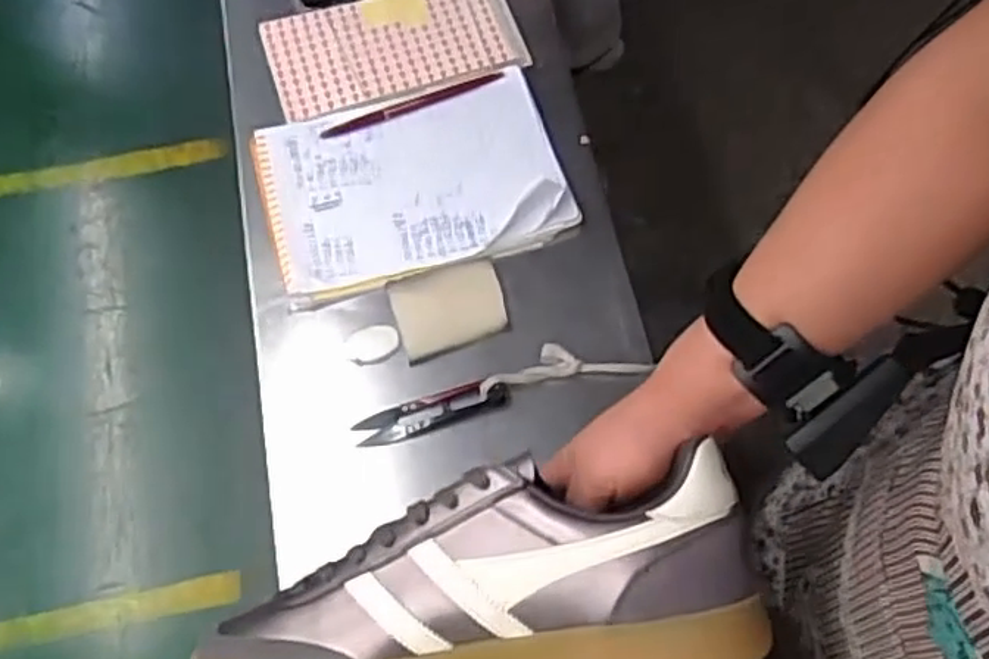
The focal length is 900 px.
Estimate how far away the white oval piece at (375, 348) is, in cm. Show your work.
Opposite edges: (343, 345), (401, 345)
True size: about 3.9 cm
Size in the image = 401 - 343 = 58 px
Distance from the camera = focal length * true size / size in the image = 900 * 3.9 / 58 = 60.5 cm
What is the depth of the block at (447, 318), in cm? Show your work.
Opposite edges: (395, 326), (502, 286)
True size: about 7.8 cm
Size in the image = sqrt((502 - 395)^2 + (326 - 286)^2) = 114 px
Distance from the camera = focal length * true size / size in the image = 900 * 7.8 / 114 = 61.6 cm
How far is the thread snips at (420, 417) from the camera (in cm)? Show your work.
Opposite edges: (357, 443), (509, 393)
True size: about 10.6 cm
Size in the image = sqrt((509 - 357)^2 + (443 - 393)^2) = 160 px
Distance from the camera = focal length * true size / size in the image = 900 * 10.6 / 160 = 59.6 cm
